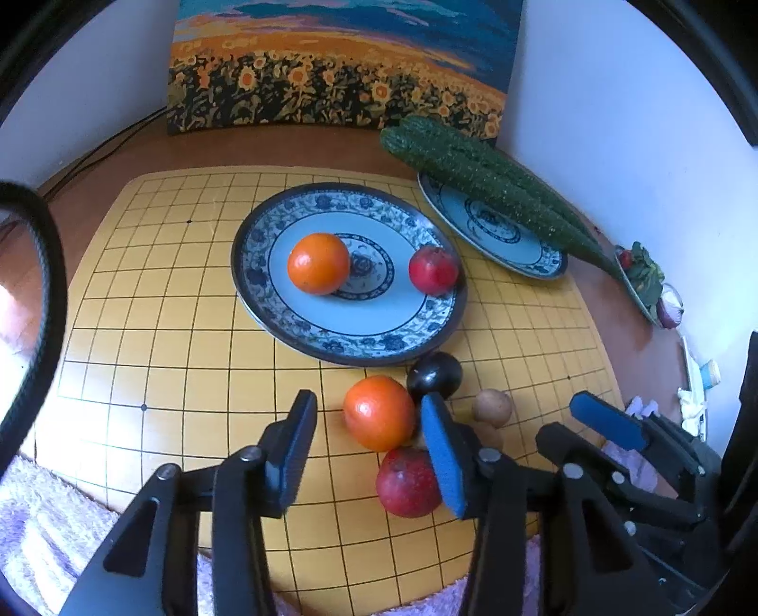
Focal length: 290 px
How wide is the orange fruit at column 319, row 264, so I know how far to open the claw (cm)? 3.2 cm.
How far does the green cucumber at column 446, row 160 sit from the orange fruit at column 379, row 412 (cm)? 21.1 cm.
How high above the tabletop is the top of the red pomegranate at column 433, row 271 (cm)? 3.3 cm.
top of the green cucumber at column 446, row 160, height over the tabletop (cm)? 5.5 cm.
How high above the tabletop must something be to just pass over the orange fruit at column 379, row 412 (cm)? 2.8 cm.
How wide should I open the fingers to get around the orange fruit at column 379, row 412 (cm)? 3.0 cm.
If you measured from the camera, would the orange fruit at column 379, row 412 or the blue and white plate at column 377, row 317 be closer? The orange fruit.
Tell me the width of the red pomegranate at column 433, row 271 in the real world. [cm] 3.0 cm.
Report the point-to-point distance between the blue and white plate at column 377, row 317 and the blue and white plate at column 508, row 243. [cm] 16.6 cm.
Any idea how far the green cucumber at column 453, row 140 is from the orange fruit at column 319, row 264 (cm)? 21.3 cm.
